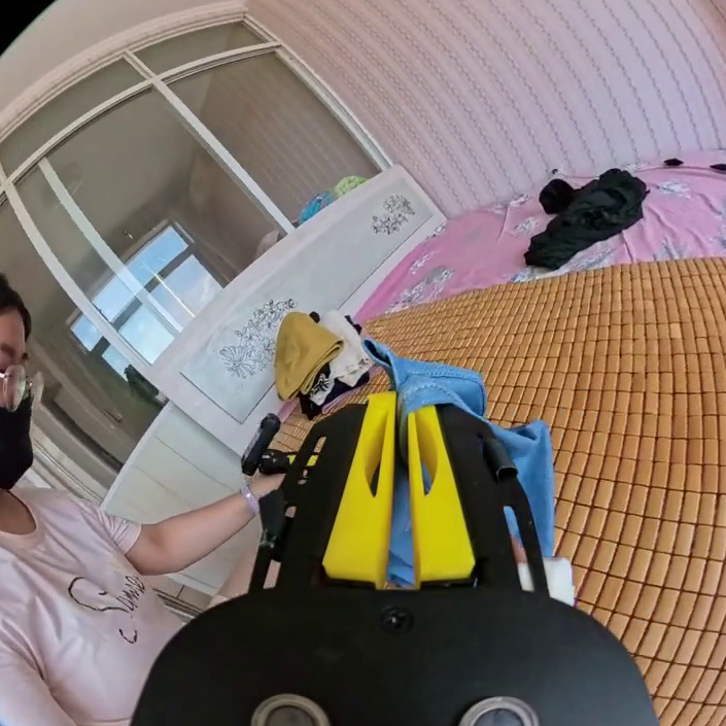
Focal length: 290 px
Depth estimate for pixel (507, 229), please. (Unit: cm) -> 110.2 centimeters
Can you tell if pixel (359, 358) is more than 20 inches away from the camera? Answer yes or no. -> yes
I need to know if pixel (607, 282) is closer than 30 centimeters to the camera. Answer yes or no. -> no
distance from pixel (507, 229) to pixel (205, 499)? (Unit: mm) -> 1855 millimeters
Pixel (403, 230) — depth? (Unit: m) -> 1.643 meters
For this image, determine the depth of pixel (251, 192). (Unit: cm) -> 126.1 centimeters
